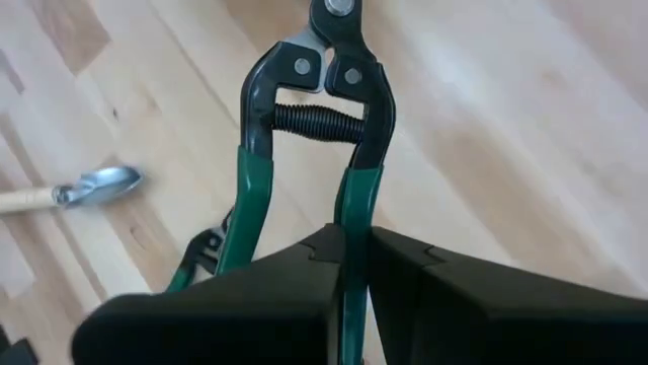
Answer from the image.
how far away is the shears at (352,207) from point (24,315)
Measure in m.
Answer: 0.331 meters
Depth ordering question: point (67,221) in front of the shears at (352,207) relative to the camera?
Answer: no
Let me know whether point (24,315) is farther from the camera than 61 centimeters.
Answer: no
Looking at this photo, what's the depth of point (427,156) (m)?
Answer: 0.209 meters
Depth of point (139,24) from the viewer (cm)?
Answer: 25.7 centimeters
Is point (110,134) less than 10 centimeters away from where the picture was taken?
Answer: no
